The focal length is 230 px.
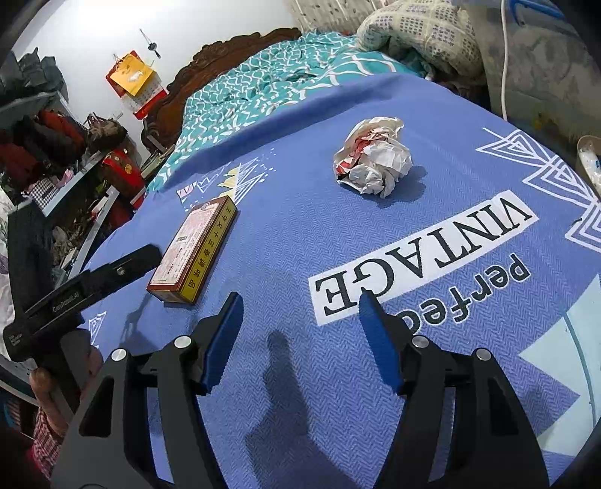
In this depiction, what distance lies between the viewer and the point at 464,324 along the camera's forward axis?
0.090m

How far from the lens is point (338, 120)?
334mm

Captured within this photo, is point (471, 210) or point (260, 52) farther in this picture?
point (260, 52)

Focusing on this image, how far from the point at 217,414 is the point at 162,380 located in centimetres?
9.1

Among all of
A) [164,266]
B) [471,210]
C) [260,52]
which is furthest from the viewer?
[260,52]

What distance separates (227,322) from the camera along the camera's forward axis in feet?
0.299

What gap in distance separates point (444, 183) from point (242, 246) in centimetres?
18.3

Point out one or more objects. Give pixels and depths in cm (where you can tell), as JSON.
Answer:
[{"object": "box", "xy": [192, 252], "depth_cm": 19.5}, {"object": "blanket", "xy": [451, 339], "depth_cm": 9.0}, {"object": "round paper container", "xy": [590, 166]}, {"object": "paper ball", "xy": [374, 162], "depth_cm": 15.1}]

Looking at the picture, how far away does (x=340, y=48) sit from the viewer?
2.387ft

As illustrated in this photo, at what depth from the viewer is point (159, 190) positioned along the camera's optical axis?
53.3 centimetres

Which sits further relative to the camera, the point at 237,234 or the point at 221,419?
the point at 237,234

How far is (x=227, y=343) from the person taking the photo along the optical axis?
88mm

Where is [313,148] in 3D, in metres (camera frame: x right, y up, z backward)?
(0.018, 0.124, -0.292)

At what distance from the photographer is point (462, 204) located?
0.134 m

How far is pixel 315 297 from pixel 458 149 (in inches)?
7.47

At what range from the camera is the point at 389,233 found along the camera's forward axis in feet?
0.489

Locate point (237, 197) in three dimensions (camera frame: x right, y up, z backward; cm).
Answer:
(-8.2, 5.7, -28.9)

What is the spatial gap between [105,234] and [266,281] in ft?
6.237
